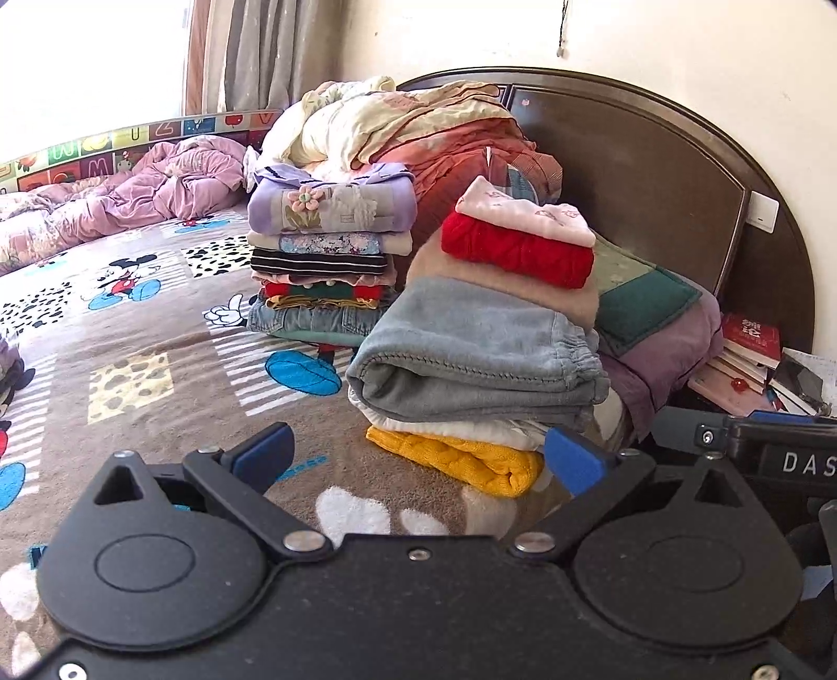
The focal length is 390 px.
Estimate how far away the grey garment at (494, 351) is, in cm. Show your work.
Actual size: about 21.7 cm
Endpoints: (360, 347), (596, 355)
Size in the image = sqrt((596 - 360)^2 + (355 - 347)^2) = 236 px
Depth = focal length * actual size / size in the image = 390 * 21.7 / 236 = 35.9 cm
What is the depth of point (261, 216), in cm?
44.3
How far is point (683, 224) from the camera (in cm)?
70.4
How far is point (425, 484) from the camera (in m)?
0.363
